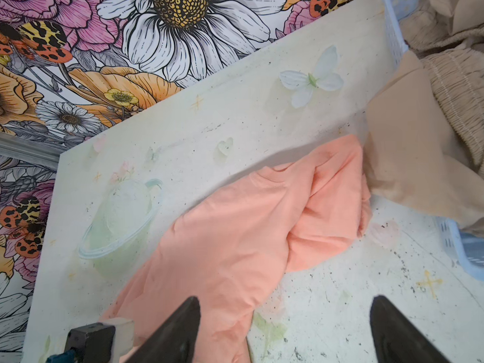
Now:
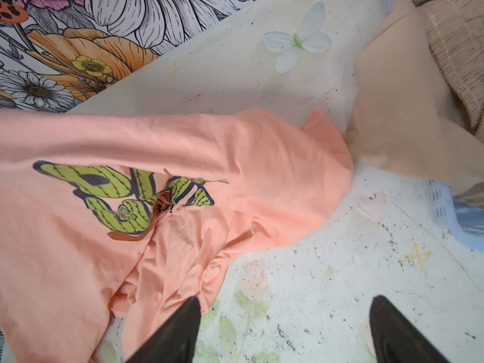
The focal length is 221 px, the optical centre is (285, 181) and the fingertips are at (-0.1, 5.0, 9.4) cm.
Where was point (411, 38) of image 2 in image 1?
[419, 89]
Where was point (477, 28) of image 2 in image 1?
[475, 81]
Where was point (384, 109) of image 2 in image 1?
[395, 150]
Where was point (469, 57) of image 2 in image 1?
[470, 105]
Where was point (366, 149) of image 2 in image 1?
[379, 182]
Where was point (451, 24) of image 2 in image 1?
[452, 76]
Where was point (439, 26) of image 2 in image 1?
[442, 77]
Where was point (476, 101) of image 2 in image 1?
[478, 142]
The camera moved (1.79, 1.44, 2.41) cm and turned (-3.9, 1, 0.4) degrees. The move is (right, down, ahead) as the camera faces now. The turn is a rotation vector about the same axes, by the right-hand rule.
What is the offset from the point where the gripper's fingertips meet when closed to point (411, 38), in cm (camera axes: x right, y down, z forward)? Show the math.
In image 1: (419, 89)
Lens distortion: small
With the camera's turn undone = (419, 89) rotated by (3.9, -1, -0.4) degrees = (417, 71)
Shift in y = 71 - 38 = 33 px
Pixels from centre = 71 - 181 = -110 px
Depth = (focal length * move down - pixels from centre * move ahead) / shift = (221 * 1.44 - (-110) * 2.41) / 33 = (318.24 - (-265.1)) / 33 = 583.34 / 33 = 17.7 cm
Right of the camera: about 10.0 cm
Down from the camera: about -10.7 cm
Offset = (right, down, depth) - fingertips = (10.0, -10.7, 17.7) - (-0.1, 5.0, 9.4) = (10.1, -15.7, 8.3) cm
If I closed now, would that point be between the fingertips? no
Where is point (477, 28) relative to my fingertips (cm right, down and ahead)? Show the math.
In image 1: (475, 81)
Lens distortion: small, but non-square pixels can throw off triangulation
Estimated depth: about 19.2 cm
Right of the camera: about 16.6 cm
Down from the camera: about -12.5 cm
Offset = (right, down, depth) - fingertips = (16.6, -12.5, 19.2) - (-0.1, 5.0, 9.4) = (16.7, -17.5, 9.8) cm
If I closed now, would that point be between the fingertips? no
